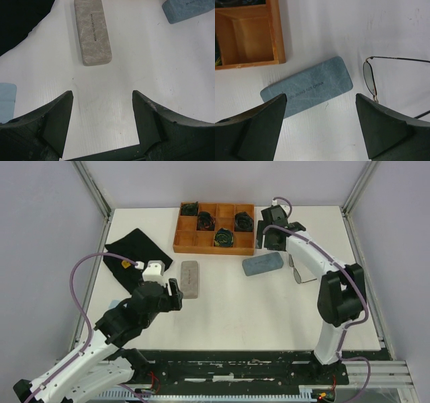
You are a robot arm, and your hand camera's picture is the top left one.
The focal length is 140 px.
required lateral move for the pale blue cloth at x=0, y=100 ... Left.
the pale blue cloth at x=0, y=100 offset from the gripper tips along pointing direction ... 6.3 cm.
